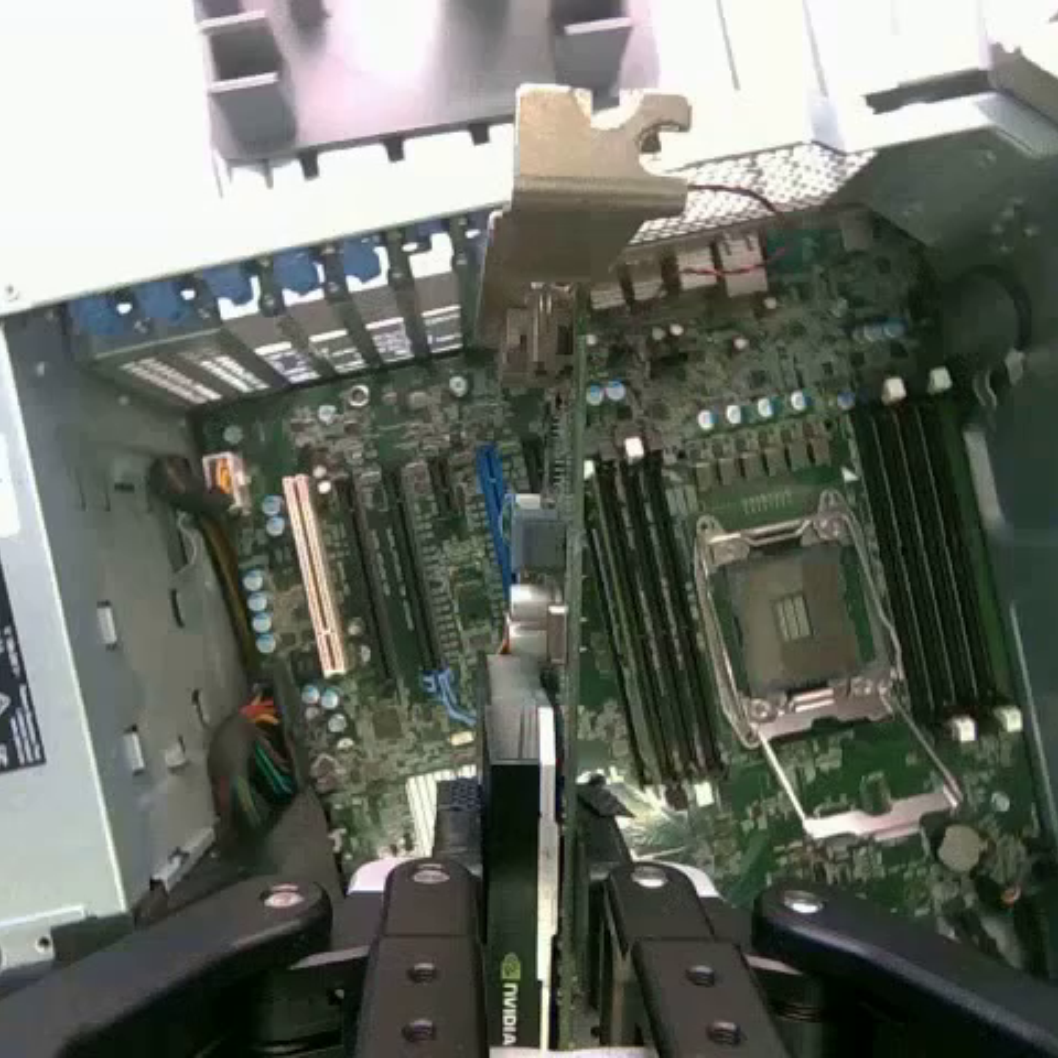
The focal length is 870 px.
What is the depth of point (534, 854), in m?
0.128
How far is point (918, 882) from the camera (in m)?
0.383
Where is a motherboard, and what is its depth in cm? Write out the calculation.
Position in the image: (796, 682)
Edge pixels: (299, 731), (980, 550)
Size in the image = sqrt((980 - 299)^2 + (731 - 550)^2) = 705 px
Actual size ≈ 31.0 cm
Depth = focal length * actual size / size in the image = 870 * 31.0 / 705 = 38.3 cm
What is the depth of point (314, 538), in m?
0.380
